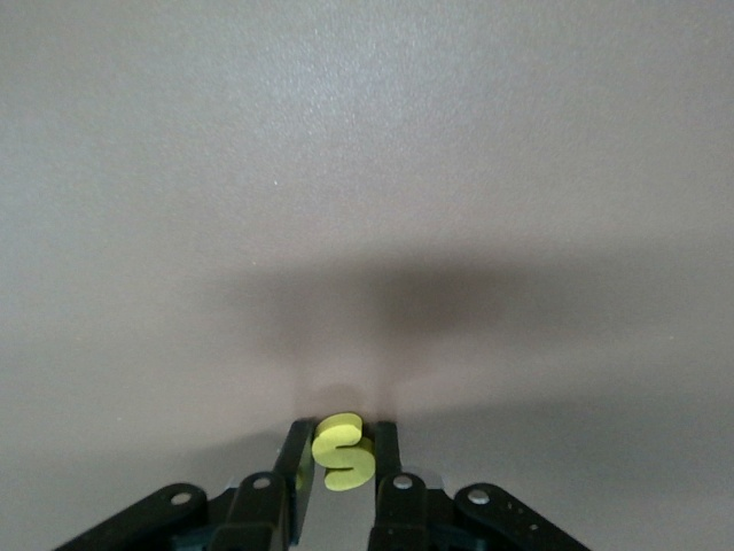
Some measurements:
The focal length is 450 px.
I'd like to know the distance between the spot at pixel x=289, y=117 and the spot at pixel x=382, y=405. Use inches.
3.9 inches

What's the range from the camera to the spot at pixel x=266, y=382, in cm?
15.4 centimetres

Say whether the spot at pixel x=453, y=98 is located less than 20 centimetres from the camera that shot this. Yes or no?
Yes

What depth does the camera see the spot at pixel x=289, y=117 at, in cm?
13.6 centimetres

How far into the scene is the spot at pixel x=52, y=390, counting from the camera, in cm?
16.2 centimetres

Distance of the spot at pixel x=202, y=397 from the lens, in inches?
6.2 inches

